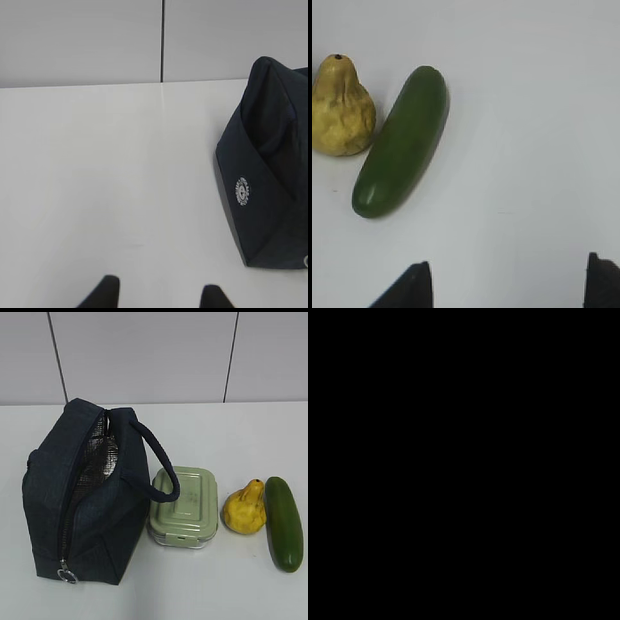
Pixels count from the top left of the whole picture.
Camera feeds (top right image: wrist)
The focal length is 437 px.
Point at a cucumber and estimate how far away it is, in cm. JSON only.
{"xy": [400, 141], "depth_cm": 38.4}
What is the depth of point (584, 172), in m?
0.42
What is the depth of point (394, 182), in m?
0.37
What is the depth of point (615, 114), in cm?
46.7
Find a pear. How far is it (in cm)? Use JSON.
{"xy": [333, 107], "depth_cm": 37.5}
